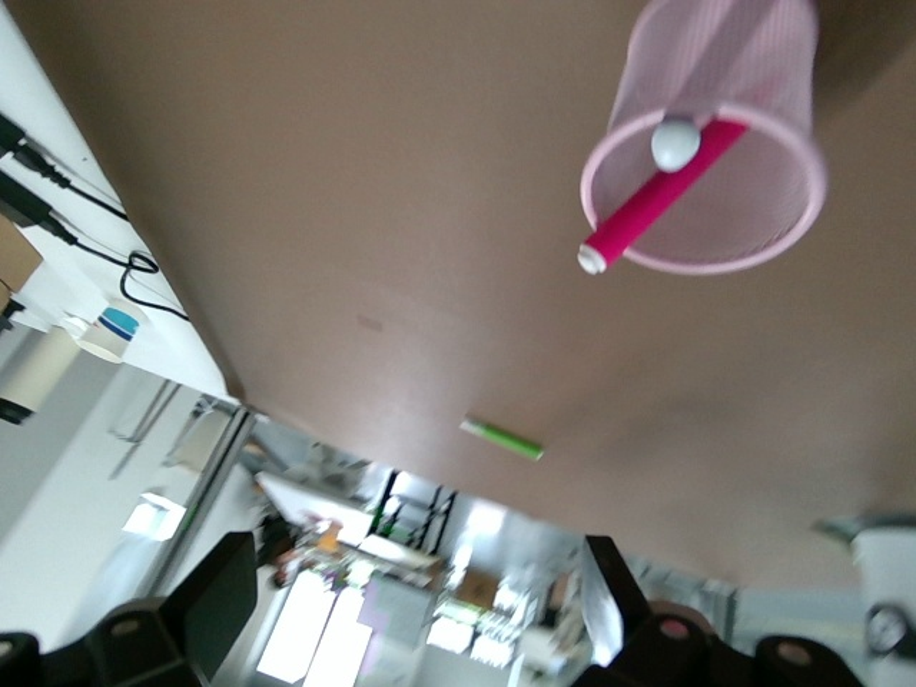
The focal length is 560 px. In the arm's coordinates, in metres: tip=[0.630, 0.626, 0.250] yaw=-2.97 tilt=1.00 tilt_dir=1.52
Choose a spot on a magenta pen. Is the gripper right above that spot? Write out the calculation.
Magenta pen: pixel (651, 208)
Where the gripper would land: (602, 42)
Offset right in the picture ≈ 0.040 m
Offset up in the picture ≈ 0.012 m (measured parallel to the ground, though from here the point appears below the landing spot)
Picture right, in the arm's axes = (cos(yaw), sin(yaw)) = (cos(-2.97), sin(-2.97)) = (-0.985, -0.171)
Picture up, in the arm's axes = (-sin(yaw), cos(yaw)) = (0.171, -0.985)
Move = offset right × picture right + offset up × picture up = 0.040 × (-0.985, -0.171) + 0.012 × (0.171, -0.985) = (-0.037, -0.019) m
Goal = tip + move = (0.630, 0.626) + (-0.037, -0.019) = (0.593, 0.607) m
Length of the move = √((-0.037)² + (-0.019)²) = 0.042 m
Lined up (within 0.02 m)? 0.042 ≥ 0.02, so no
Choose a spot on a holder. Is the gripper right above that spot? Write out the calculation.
Holder: pixel (744, 86)
Where the gripper would land: (602, 42)
Offset right in the picture ≈ 0.058 m
Offset up in the picture ≈ 0.045 m (measured parallel to the ground, though from here the point appears below the landing spot)
Picture right, in the arm's axes = (cos(yaw), sin(yaw)) = (cos(-2.97), sin(-2.97)) = (-0.985, -0.171)
Picture up, in the arm's axes = (-sin(yaw), cos(yaw)) = (0.171, -0.985)
Move = offset right × picture right + offset up × picture up = 0.058 × (-0.985, -0.171) + 0.045 × (0.171, -0.985) = (-0.049, -0.054) m
Goal = tip + move = (0.630, 0.626) + (-0.049, -0.054) = (0.581, 0.572) m
Length of the move = √((-0.049)² + (-0.054)²) = 0.073 m
Lined up (within 0.02 m)? 0.073 ≥ 0.02, so no
